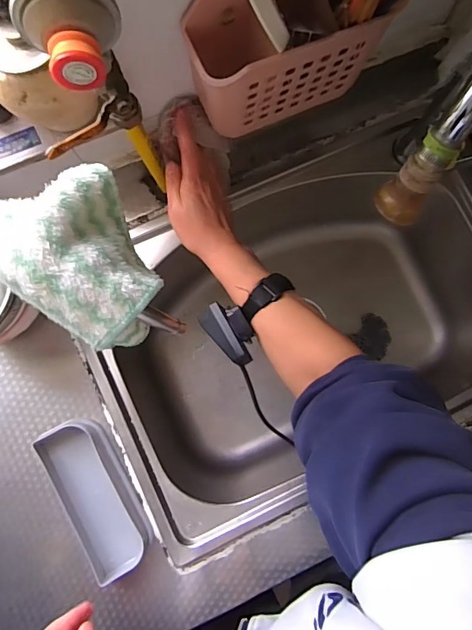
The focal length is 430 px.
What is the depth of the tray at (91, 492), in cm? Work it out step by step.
Edges: (61, 424), (132, 571)
Actual size: about 19.4 cm
Apparent size = sqrt((132 - 61)^2 + (571 - 424)^2) = 163 px
Distance from the camera = focal length * actual size / apparent size = 430 * 19.4 / 163 = 51.2 cm
